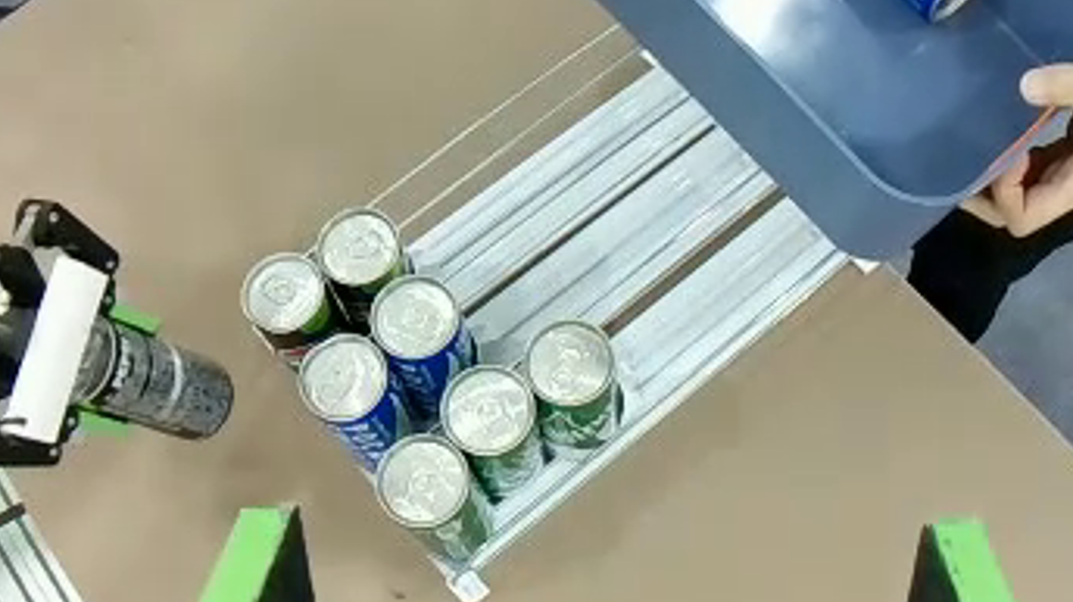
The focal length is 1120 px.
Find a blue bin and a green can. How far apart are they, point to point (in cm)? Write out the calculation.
Blue bin: pixel (878, 113), depth ≈ 62.7 cm
Green can: pixel (572, 363), depth ≈ 62.2 cm
Difference in the image plane ≈ 22.5 cm
Depth difference = 62.7 - 62.2 = 0.5 cm
Total distance = √(difference in the image plane² + depth difference²) = √(22.5² + 0.5²) = 22.5 cm
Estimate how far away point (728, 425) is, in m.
0.745
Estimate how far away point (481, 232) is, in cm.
80.5
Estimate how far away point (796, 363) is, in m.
0.762
